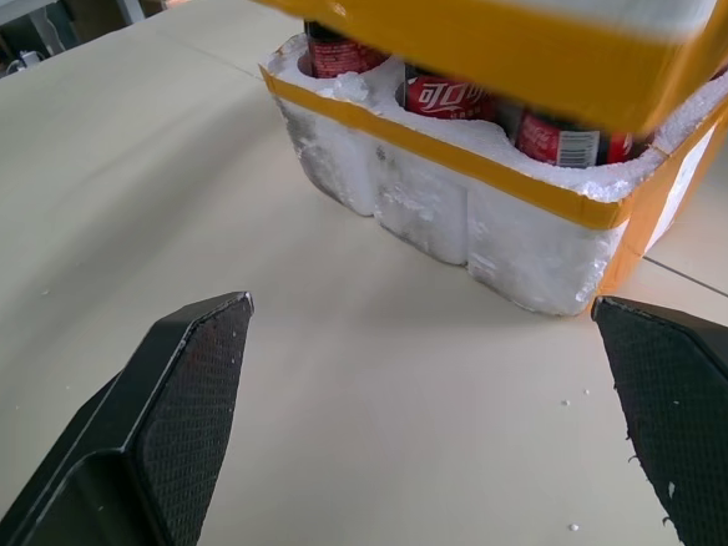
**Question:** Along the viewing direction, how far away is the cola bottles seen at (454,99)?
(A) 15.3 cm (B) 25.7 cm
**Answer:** B

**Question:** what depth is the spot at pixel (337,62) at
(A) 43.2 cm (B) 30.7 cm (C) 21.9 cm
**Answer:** B

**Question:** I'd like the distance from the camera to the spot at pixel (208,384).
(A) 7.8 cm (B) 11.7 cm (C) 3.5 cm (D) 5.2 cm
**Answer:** A

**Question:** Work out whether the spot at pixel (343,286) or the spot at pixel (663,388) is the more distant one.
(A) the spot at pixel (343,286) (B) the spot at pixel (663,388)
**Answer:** A

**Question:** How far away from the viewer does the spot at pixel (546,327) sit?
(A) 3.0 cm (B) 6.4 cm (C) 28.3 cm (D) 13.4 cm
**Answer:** C

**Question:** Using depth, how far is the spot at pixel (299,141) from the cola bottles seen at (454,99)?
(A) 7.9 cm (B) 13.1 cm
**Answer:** B

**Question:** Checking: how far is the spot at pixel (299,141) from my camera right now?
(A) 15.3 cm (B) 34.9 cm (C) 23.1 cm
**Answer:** B

